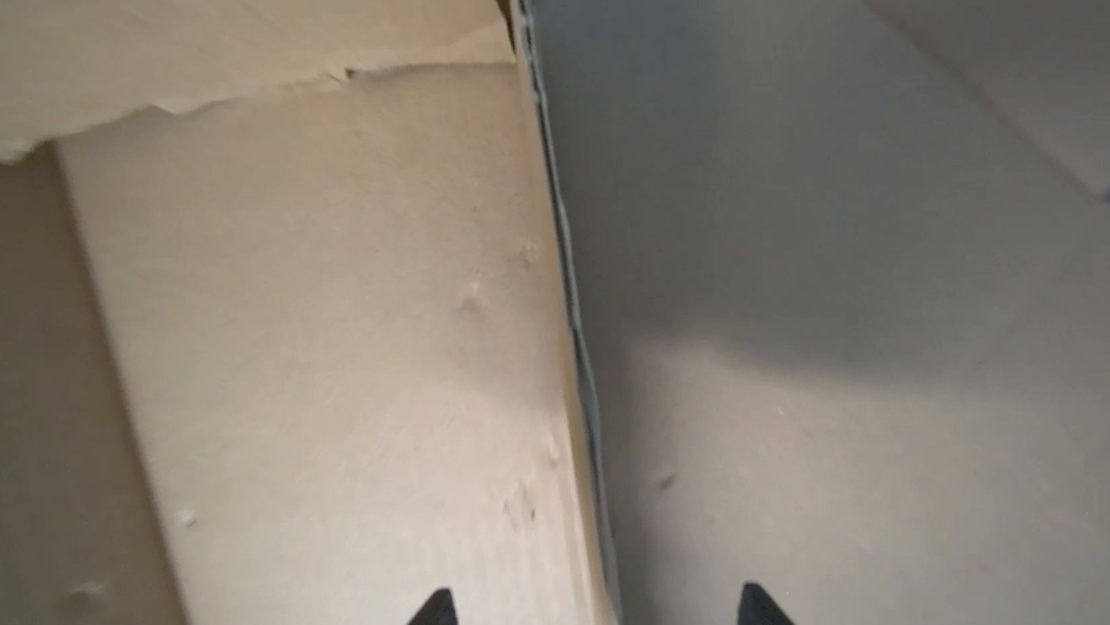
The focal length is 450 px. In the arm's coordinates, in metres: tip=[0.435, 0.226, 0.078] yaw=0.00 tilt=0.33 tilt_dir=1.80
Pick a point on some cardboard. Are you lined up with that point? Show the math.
Cardboard: pixel (87, 25)
Spot straight below the gripper: (599, 484)
Error right in the image ≈ -0.119 m
Error up in the image ≈ 0.120 m
Image right, in the arm's axes = (cos(yaw), sin(yaw)) = (cos(0.00), sin(0.00)) = (1.000, 0.000)
Image up, in the arm's axes = (-sin(yaw), cos(yaw)) = (0.000, 1.000)
Move = error right · image right + error up · image up = -0.119 · (1.000, 0.000) + 0.120 · (0.000, 1.000) = (-0.119, 0.120) m
New position = tip + move = (0.435, 0.226) + (-0.119, 0.120) = (0.316, 0.346) m
Length of the move = √((-0.119)² + 0.120²) = 0.169 m
Lined up (within 0.02 m)? 0.169 ≥ 0.02, so no
